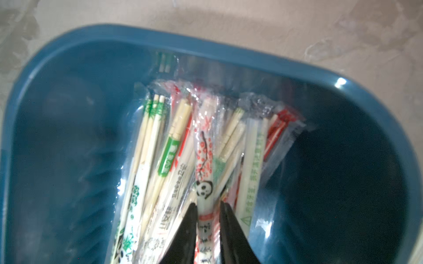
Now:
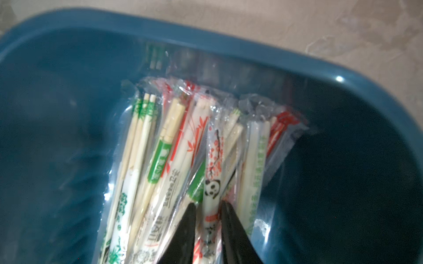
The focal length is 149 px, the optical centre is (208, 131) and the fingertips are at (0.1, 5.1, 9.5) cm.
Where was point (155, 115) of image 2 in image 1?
[164, 114]
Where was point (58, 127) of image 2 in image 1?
[80, 126]
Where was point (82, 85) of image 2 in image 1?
[101, 89]
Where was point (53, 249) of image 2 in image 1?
[72, 235]
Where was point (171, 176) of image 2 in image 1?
[179, 170]
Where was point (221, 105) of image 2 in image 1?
[225, 105]
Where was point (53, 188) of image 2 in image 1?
[72, 181]
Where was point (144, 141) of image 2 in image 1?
[154, 138]
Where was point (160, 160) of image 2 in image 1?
[169, 155]
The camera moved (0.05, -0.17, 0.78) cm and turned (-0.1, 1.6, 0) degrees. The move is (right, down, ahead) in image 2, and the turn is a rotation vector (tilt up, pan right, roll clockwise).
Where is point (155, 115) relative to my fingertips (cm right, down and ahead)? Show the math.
Same point in image 1: (164, 114)
Lens distortion: small
Corrected for the turn = (164, 114) rotated by (0.1, -1.6, 0) degrees = (159, 114)
Parallax in x = 159 - 155 = 4 px, too small to triangulate
Depth by eye ≈ 10.1 cm
Right of the camera = (x - centre x) · depth / focal length = (155 - 208) · 10.1 / 149 = -3.6 cm
Down from the camera = (y - centre y) · depth / focal length = (115 - 131) · 10.1 / 149 = -1.1 cm
Offset = (right, down, depth) - fingertips = (-3.6, -1.1, 10.1) - (0.1, 5.1, 9.5) = (-3.7, -6.2, 0.6) cm
Between the fingers? no
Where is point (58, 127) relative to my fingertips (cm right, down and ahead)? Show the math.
Same point in image 1: (80, 126)
Lens distortion: small
Corrected for the turn = (80, 126) rotated by (0.1, -1.6, 0) degrees = (73, 126)
Parallax in x = 73 - 58 = 15 px
Pixels from centre = 73 - 208 = -135 px
Depth = (focal length · move right - pixels from centre · move ahead) / parallax = (149 · 0.05 - (-135) · 0.78) / 15 = (7.45 - (-105.3)) / 15 = 112.75 / 15 = 7.5 cm
Right of the camera = (x - centre x) · depth / focal length = (58 - 208) · 7.5 / 149 = -7.6 cm
Down from the camera = (y - centre y) · depth / focal length = (127 - 131) · 7.5 / 149 = -0.2 cm
Offset = (right, down, depth) - fingertips = (-7.6, -0.2, 7.5) - (0.1, 5.1, 9.5) = (-7.7, -5.3, -2.0) cm
Between the fingers? no
